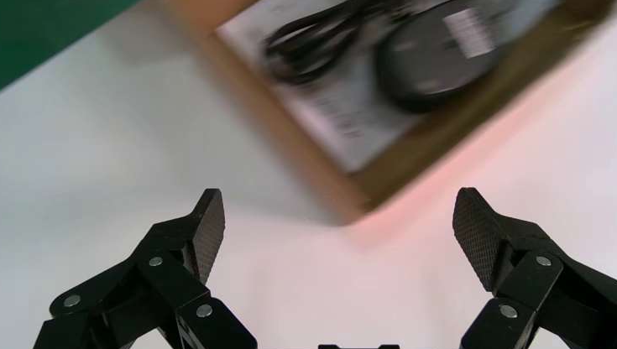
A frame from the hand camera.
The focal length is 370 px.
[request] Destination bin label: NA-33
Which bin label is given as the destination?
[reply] The destination bin label is NA-33.
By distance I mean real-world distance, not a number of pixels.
[request] How far are the point at (199, 121) and the point at (378, 279) from each other? Round it. Don't use digits.
[reply] Seventeen centimetres.
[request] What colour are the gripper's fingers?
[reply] The gripper's fingers are black.
[request] What's the length of the vector from the box at (406, 164) to the point at (192, 110)? Round it. Don't use digits.
[reply] Sixteen centimetres.
[request] How long would a straight line from the point at (225, 195) to the point at (357, 171) be? Round it. Don't use digits.
[reply] Nine centimetres.
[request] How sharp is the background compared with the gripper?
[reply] Blurry background, sharper gripper.
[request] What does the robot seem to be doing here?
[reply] It seems to be reaching towards an open box with items inside, perhaps to handle the box or its contents.
[request] what is distance of the box at (406, 164) to the camera
Round it. Don't use digits.
[reply] Twenty-seven centimetres.
